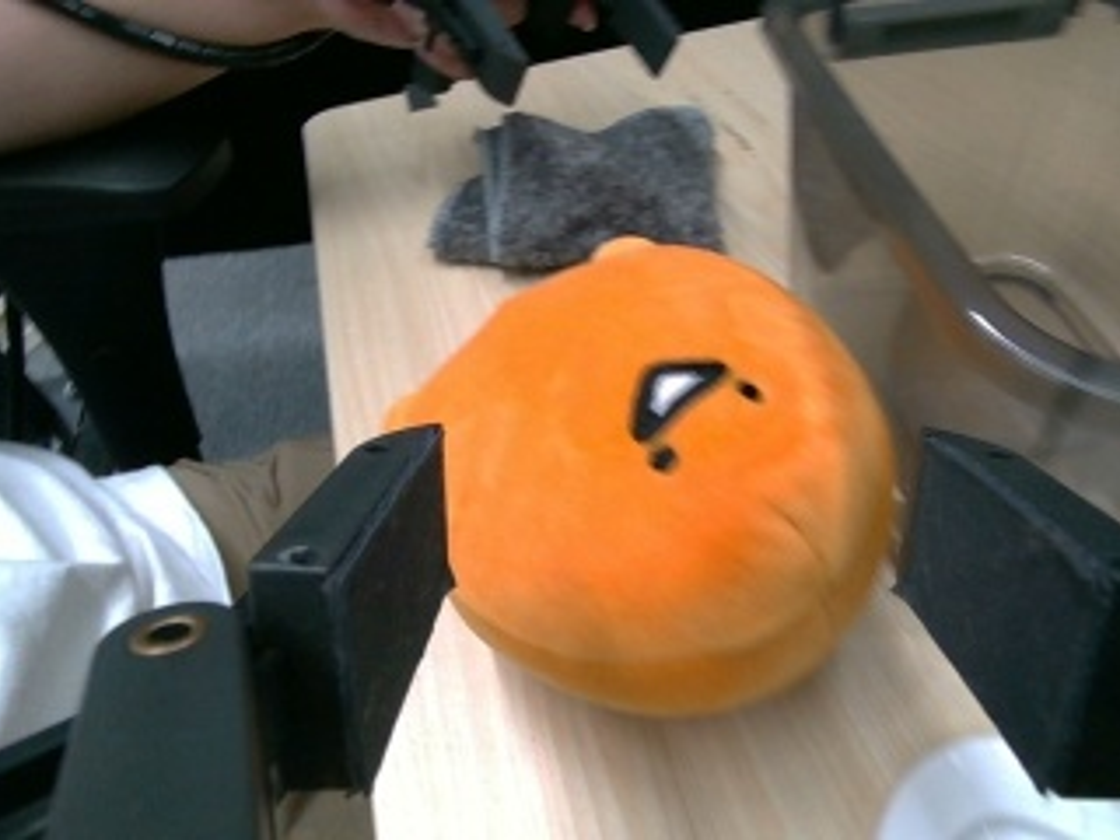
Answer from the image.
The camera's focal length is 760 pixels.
Can you estimate how wide the plush actually is?
[A] 67cm [B] 12cm [C] 21cm [D] 37cm
Answer: B
Hey, which is nearer the camera, the plush or the grey cloth?
[A] the grey cloth [B] the plush
Answer: B
